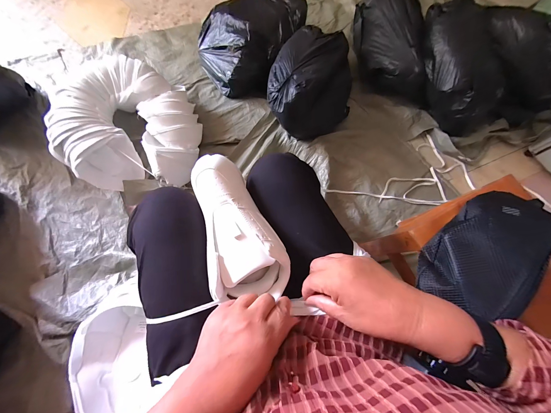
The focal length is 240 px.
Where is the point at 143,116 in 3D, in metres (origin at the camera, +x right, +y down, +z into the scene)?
(-0.462, -0.314, 0.821)

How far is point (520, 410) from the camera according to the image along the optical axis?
0.742 ft

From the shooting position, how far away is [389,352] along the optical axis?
0.935ft

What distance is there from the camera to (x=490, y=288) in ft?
1.10

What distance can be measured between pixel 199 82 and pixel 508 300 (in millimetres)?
1190

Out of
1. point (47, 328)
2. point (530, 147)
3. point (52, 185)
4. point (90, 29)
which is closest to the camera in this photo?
point (47, 328)

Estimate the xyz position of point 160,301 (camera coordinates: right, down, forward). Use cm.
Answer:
(-15.8, 13.1, 32.4)

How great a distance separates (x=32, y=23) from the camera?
1.10 meters

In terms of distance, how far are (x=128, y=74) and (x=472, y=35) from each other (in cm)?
127.8

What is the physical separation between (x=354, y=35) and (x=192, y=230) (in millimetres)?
1257

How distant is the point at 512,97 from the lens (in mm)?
1015

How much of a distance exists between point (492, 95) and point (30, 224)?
5.548ft

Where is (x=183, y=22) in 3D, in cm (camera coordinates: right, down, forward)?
(-45.6, -90.8, 116.0)

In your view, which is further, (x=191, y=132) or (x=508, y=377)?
(x=191, y=132)

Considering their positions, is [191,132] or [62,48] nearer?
[191,132]

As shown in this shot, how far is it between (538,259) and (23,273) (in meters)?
1.24

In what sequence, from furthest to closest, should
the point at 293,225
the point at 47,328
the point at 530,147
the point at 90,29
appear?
the point at 90,29 > the point at 530,147 > the point at 47,328 > the point at 293,225

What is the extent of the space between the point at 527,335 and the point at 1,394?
3.712ft

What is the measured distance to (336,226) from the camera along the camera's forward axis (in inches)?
15.68

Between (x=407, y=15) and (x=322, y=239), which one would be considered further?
(x=407, y=15)

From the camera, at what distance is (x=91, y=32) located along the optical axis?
43.75 inches

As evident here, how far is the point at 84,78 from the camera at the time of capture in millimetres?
803

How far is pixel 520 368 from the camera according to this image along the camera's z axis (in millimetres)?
212
